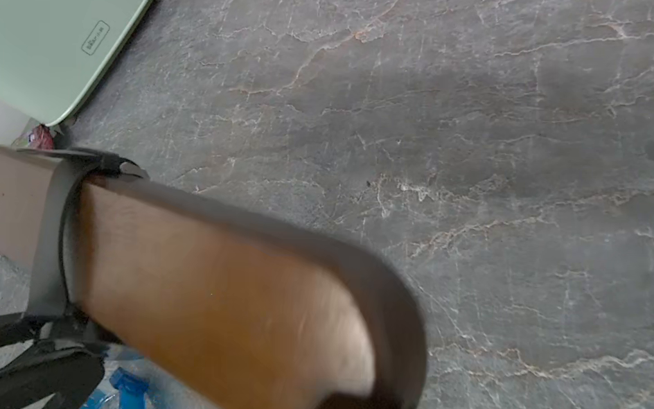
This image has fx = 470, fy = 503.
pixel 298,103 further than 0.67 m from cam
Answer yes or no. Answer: no
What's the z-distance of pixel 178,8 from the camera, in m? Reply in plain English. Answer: Relative to the camera, pixel 178,8 sits at a depth of 0.542 m.
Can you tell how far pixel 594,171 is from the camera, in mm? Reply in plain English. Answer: In this image, the depth of pixel 594,171 is roughly 230 mm.
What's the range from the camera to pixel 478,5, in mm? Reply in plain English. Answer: The range from the camera to pixel 478,5 is 307 mm.
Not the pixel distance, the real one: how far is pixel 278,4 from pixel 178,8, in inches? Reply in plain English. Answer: Taking depth into account, pixel 278,4 and pixel 178,8 are 6.8 in apart.
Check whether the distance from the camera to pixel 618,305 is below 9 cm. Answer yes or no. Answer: no
